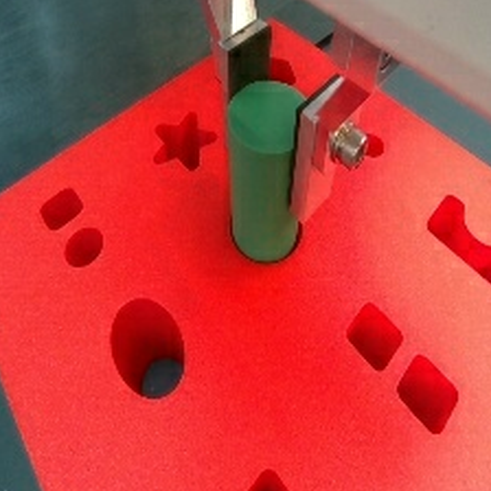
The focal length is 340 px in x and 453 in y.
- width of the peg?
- 2.4 centimeters
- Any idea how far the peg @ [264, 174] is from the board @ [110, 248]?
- 8.4 centimeters
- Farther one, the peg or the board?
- the board
